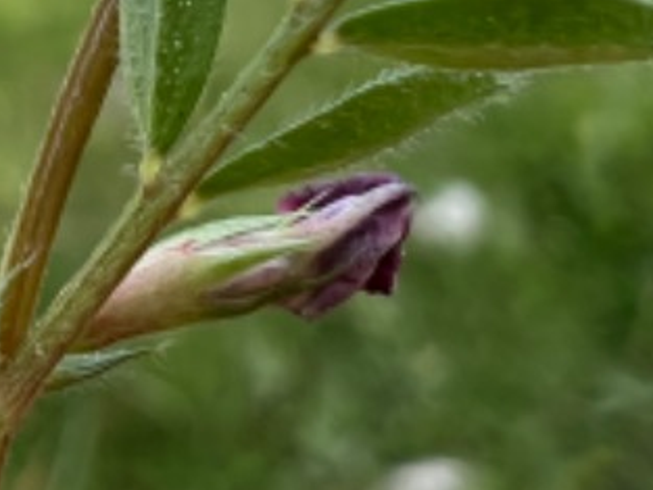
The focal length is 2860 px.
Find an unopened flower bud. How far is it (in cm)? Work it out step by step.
Location: (265, 259)
Endpoints: (94, 317), (412, 213)
Apparent span = sqrt((412 - 94)^2 + (317 - 213)^2) = 335 px
True span: about 1.1 cm
Depth = focal length * true span / apparent span = 2860 * 1.1 / 335 = 9.4 cm
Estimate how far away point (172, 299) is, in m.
0.097
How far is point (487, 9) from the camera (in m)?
0.093
